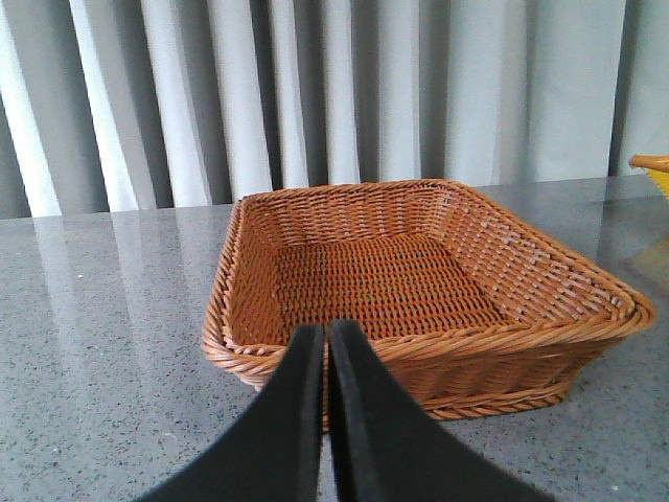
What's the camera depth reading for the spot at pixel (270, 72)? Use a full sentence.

The spot at pixel (270, 72) is at a depth of 747 mm.

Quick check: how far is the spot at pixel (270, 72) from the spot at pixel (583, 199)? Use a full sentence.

The 3D distance between the spot at pixel (270, 72) and the spot at pixel (583, 199) comes to 472 mm.

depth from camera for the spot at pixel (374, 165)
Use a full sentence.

Relative to the camera, the spot at pixel (374, 165) sits at a depth of 802 mm.

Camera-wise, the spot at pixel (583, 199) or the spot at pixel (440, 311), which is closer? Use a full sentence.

Looking at the spot at pixel (583, 199) and the spot at pixel (440, 311), what sits nearer the lens is the spot at pixel (440, 311).

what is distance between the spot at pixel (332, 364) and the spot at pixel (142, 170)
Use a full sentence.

The real-world distance between the spot at pixel (332, 364) and the spot at pixel (142, 170) is approximately 721 mm.

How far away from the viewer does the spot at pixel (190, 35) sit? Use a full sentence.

The camera depth at the spot at pixel (190, 35) is 707 mm.

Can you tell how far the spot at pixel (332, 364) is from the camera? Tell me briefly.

The depth of the spot at pixel (332, 364) is 99 mm.

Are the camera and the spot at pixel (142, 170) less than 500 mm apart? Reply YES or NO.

NO

